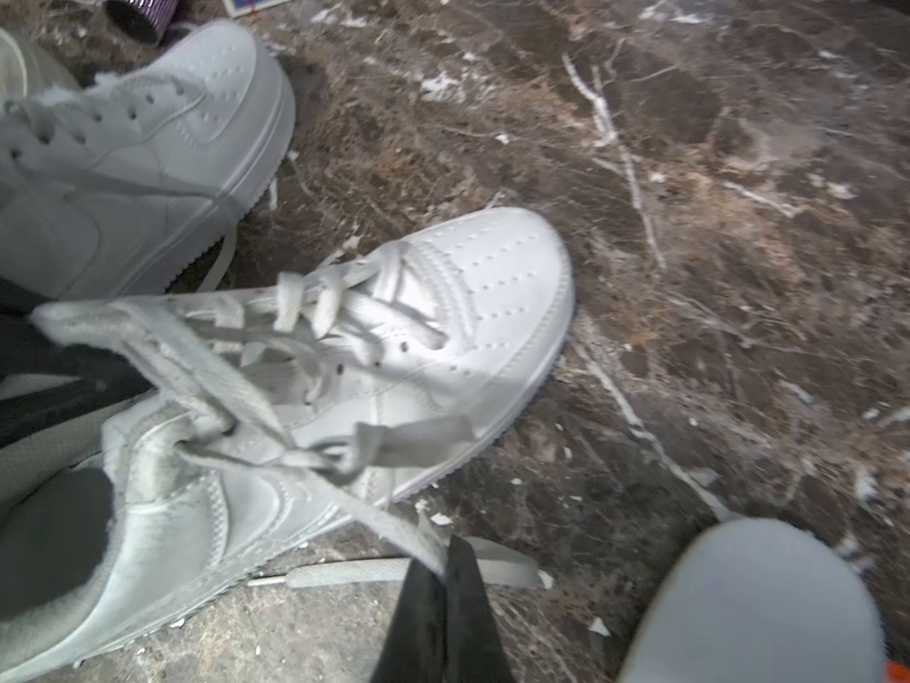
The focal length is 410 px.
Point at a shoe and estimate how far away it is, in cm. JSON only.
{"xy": [375, 368], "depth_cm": 14.8}
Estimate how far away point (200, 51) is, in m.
0.229
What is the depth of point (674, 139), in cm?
26.8
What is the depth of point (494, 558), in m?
0.190
